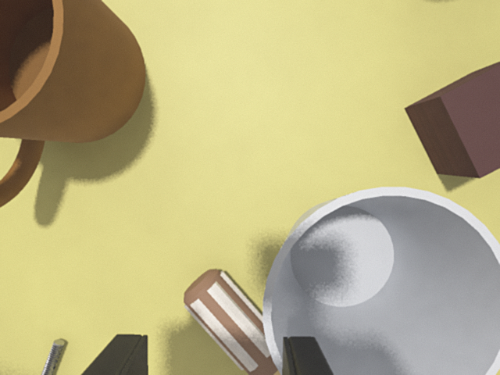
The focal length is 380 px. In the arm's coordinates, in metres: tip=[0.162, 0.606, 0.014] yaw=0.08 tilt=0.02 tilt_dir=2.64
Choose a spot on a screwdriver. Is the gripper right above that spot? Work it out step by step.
Screwdriver: pixel (230, 321)
Spot straight below the gripper: (233, 268)
Error right in the image ≈ 0.000 m
Error up in the image ≈ -0.019 m
Image right, in the arm's axes = (cos(yaw), sin(yaw)) = (cos(0.08), sin(0.08)) = (0.997, 0.080)
Image up, in the arm's axes = (-sin(yaw), cos(yaw)) = (-0.080, 0.997)
Move = error right × image right + error up × image up = 0.000 × (0.997, 0.080) + (-0.019) × (-0.080, 0.997) = (0.002, -0.019) m
New position = tip + move = (0.162, 0.606) + (0.002, -0.019) = (0.164, 0.587) m
Distance to move = √(0.002² + (-0.019)²) = 0.019 m
Lined up (within 0.02 m)? 0.019 < 0.02, so yes
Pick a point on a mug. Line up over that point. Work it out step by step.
Mug: pixel (69, 81)
Spot straight below the gripper: (233, 268)
Error right in the image ≈ -0.053 m
Error up in the image ≈ 0.088 m
Image right, in the arm's axes = (cos(yaw), sin(yaw)) = (cos(0.08), sin(0.08)) = (0.997, 0.080)
Image up, in the arm's axes = (-sin(yaw), cos(yaw)) = (-0.080, 0.997)
Move = error right × image right + error up × image up = -0.053 × (0.997, 0.080) + 0.088 × (-0.080, 0.997) = (-0.060, 0.083) m
New position = tip + move = (0.162, 0.606) + (-0.060, 0.083) = (0.102, 0.689) m
Distance to move = √((-0.060)² + 0.083²) = 0.102 m
Lined up before moving (within 0.02 m)? 0.102 ≥ 0.02, so no
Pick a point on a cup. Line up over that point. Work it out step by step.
Cup: pixel (388, 286)
Spot straight below the gripper: (233, 268)
Error right in the image ≈ 0.084 m
Error up in the image ≈ -0.006 m
Image right, in the arm's axes = (cos(yaw), sin(yaw)) = (cos(0.08), sin(0.08)) = (0.997, 0.080)
Image up, in the arm's axes = (-sin(yaw), cos(yaw)) = (-0.080, 0.997)
Move = error right × image right + error up × image up = 0.084 × (0.997, 0.080) + (-0.006) × (-0.080, 0.997) = (0.084, 0.001) m
New position = tip + move = (0.162, 0.606) + (0.084, 0.001) = (0.246, 0.607) m
Distance to move = √(0.084² + 0.001²) = 0.084 m
Lined up before moving (within 0.02 m)? 0.084 ≥ 0.02, so no
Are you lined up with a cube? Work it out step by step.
Cube: pixel (462, 124)
Spot straight below the gripper: (233, 268)
Error right in the image ≈ 0.099 m
Error up in the image ≈ 0.077 m
Image right, in the arm's axes = (cos(yaw), sin(yaw)) = (cos(0.08), sin(0.08)) = (0.997, 0.080)
Image up, in the arm's axes = (-sin(yaw), cos(yaw)) = (-0.080, 0.997)
Move = error right × image right + error up × image up = 0.099 × (0.997, 0.080) + 0.077 × (-0.080, 0.997) = (0.093, 0.085) m
New position = tip + move = (0.162, 0.606) + (0.093, 0.085) = (0.255, 0.691) m
Distance to move = √(0.093² + 0.085²) = 0.126 m
Lined up (within 0.02 m)? 0.126 ≥ 0.02, so no
